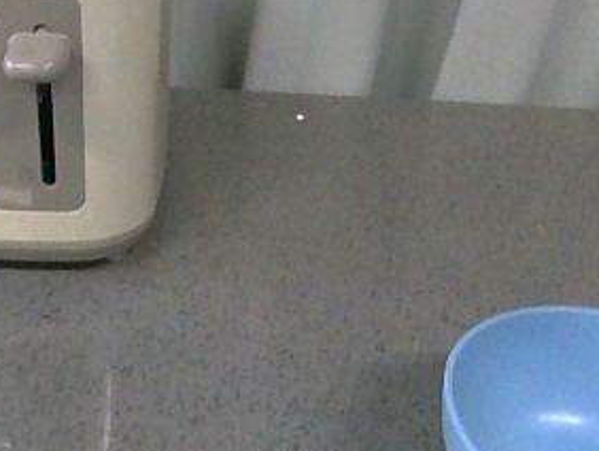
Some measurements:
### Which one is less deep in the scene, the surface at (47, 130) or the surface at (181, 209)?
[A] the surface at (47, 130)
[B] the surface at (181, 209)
[A]

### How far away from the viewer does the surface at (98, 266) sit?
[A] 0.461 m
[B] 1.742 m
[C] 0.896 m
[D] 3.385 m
[A]

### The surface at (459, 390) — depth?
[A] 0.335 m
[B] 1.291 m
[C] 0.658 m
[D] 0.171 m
[A]

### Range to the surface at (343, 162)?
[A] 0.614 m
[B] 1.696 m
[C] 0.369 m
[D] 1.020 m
[A]

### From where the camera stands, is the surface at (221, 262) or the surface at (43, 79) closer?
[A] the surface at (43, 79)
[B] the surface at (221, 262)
[A]

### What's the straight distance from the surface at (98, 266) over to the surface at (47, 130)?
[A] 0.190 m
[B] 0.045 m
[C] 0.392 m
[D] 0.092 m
[D]

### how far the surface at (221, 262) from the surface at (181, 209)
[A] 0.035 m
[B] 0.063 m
[B]

